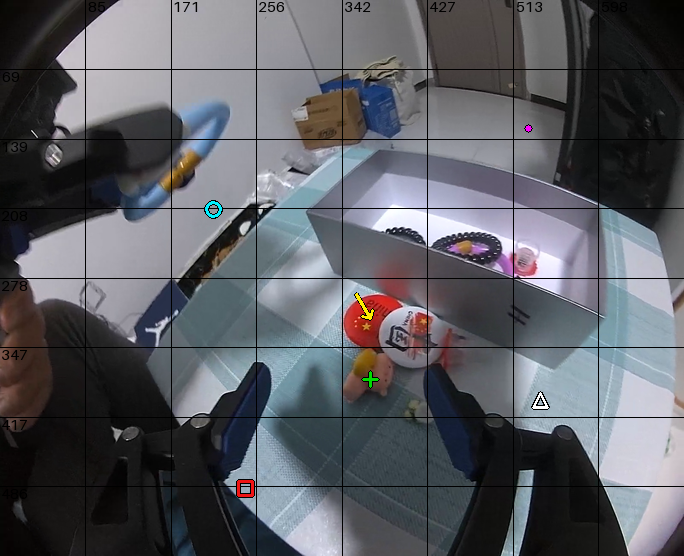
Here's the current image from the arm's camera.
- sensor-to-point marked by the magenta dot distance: 105cm
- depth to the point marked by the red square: 13cm
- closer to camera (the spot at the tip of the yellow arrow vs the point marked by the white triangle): the point marked by the white triangle
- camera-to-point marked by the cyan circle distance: 92cm
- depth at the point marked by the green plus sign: 14cm
